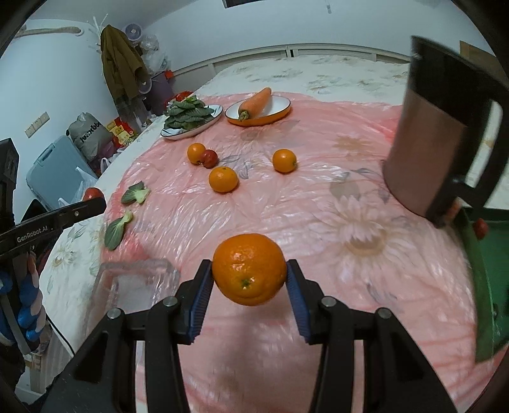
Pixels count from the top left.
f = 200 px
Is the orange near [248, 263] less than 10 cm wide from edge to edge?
yep
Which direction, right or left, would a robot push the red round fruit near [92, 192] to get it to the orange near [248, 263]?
right
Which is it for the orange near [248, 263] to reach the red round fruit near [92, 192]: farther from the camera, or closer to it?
farther
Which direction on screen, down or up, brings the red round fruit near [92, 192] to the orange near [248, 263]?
down
